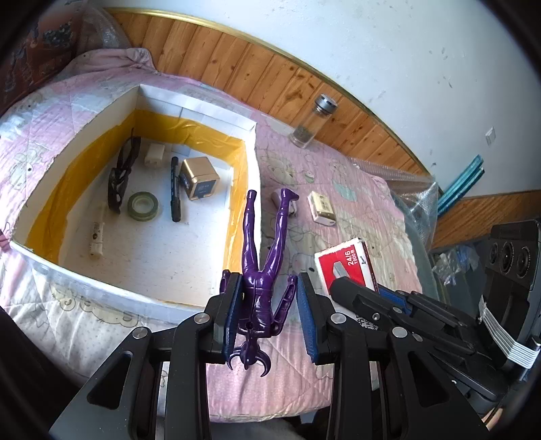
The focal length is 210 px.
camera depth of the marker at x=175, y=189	301 millimeters
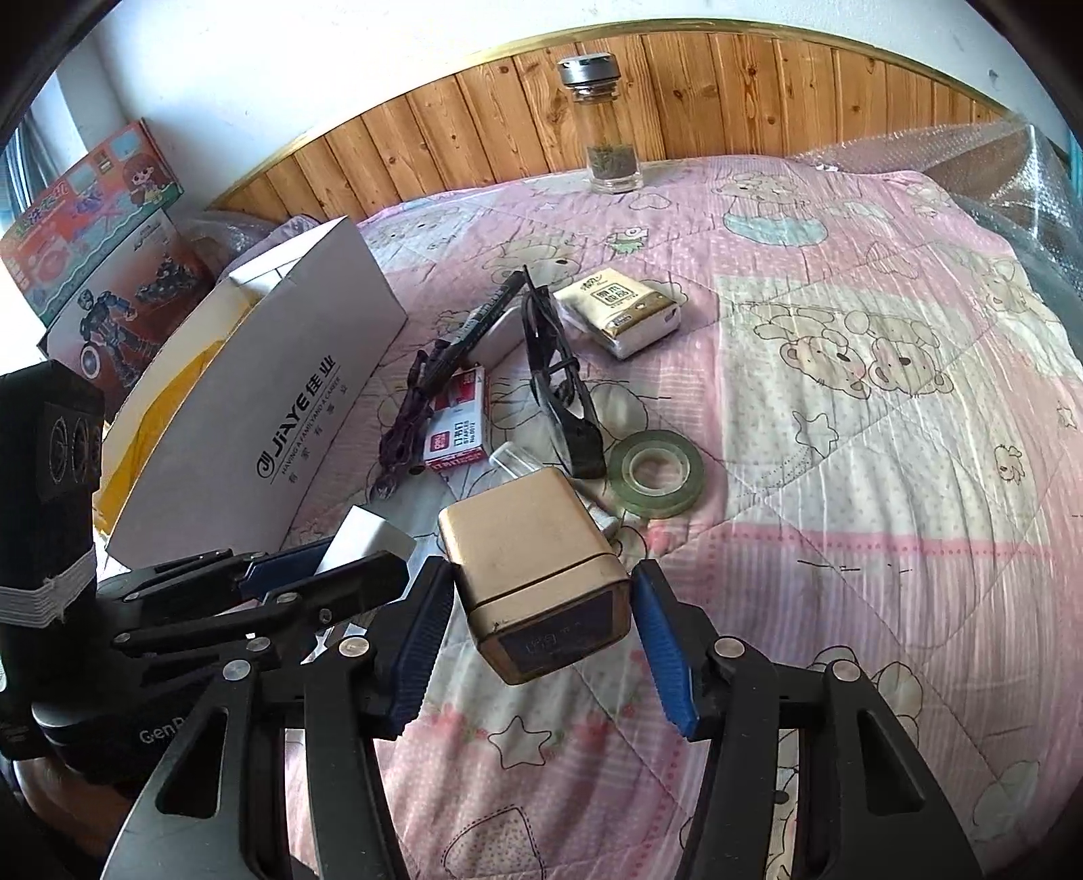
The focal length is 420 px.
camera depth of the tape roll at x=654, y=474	207 millimeters
